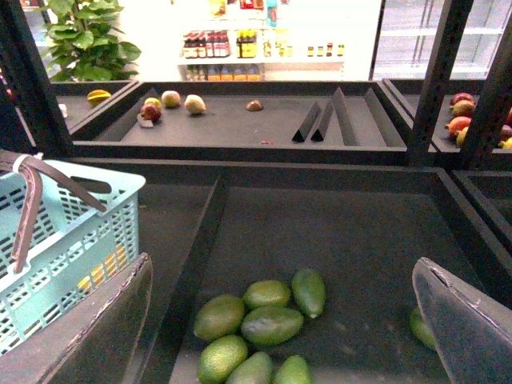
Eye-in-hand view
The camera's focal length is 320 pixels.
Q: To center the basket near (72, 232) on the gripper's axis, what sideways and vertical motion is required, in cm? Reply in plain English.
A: Go 25.9 cm left and 18.9 cm down.
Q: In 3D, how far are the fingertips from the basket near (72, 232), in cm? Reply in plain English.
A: Distance is 42.0 cm.
